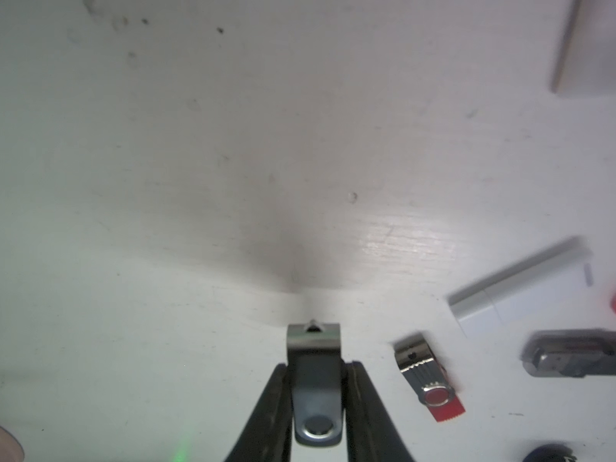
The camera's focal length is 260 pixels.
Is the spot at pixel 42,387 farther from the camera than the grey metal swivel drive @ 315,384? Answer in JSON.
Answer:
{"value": true}
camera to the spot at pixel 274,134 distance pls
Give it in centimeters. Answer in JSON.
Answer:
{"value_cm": 8.7}
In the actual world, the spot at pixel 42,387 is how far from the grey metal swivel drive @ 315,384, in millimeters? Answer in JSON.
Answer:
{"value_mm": 179}
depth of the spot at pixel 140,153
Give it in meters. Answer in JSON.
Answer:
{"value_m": 0.093}
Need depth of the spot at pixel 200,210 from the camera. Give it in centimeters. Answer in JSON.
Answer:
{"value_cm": 10.2}
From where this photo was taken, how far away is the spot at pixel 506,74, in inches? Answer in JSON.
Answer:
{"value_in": 2.9}
